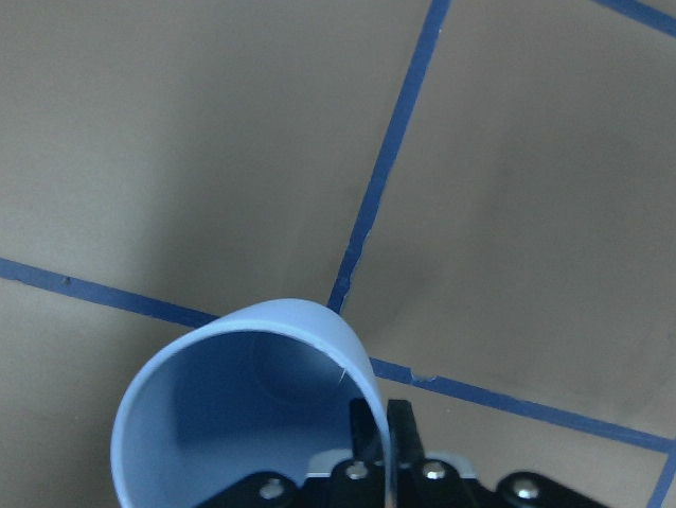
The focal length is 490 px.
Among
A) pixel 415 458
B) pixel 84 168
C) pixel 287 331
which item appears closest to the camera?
pixel 415 458

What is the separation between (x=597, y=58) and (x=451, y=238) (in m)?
0.128

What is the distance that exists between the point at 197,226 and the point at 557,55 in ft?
0.713

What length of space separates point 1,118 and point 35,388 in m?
0.140

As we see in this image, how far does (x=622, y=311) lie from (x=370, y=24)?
222mm

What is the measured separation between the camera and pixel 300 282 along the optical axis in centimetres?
27.0

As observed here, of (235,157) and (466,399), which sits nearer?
(235,157)

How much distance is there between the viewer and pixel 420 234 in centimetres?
27.5

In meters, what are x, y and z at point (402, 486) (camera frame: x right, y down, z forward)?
(0.016, 0.056, 0.119)

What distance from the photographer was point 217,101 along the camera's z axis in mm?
253

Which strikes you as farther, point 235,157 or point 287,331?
point 235,157

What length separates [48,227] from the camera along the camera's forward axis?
25.1 centimetres

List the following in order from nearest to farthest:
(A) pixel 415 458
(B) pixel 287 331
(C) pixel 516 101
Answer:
(A) pixel 415 458, (B) pixel 287 331, (C) pixel 516 101

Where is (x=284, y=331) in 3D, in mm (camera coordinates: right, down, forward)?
(-16, 23, 149)

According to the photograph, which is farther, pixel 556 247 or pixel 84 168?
pixel 556 247

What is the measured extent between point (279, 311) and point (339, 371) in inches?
3.09

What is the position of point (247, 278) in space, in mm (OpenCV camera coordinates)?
(-49, 13, 266)

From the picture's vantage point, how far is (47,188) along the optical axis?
249 millimetres

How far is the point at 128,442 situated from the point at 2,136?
184 millimetres

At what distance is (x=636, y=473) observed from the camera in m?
0.313

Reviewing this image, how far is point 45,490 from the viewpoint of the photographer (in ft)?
0.881

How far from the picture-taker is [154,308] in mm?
262

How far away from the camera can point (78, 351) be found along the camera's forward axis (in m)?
0.261
